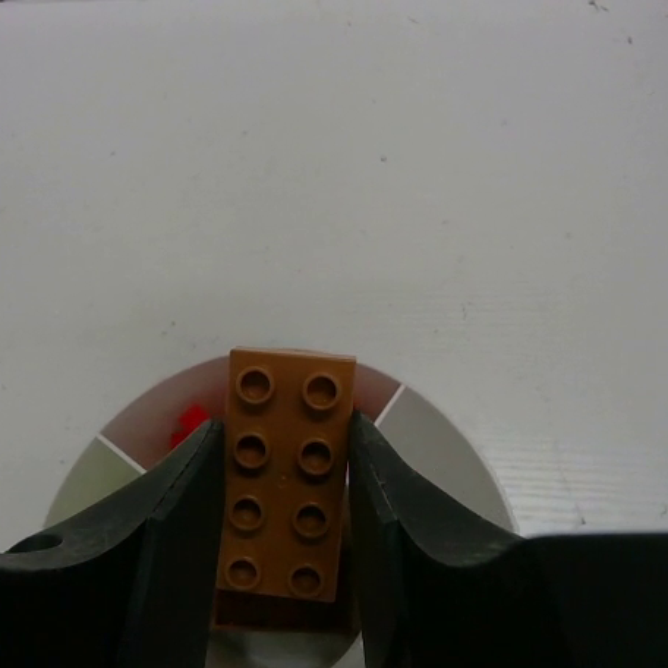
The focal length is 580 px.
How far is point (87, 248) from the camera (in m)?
0.34
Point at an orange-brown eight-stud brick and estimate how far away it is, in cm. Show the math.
Position in the image: (284, 484)
Opposite edges: (282, 629), (294, 352)
Apparent span = sqrt((294 - 282)^2 + (629 - 352)^2) = 277 px
True span: about 7.2 cm
Depth = focal length * true span / apparent span = 580 * 7.2 / 277 = 15.1 cm
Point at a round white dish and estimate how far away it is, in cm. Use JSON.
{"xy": [460, 454], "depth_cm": 18.4}
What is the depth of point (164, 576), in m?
0.08
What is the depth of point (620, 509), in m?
0.26
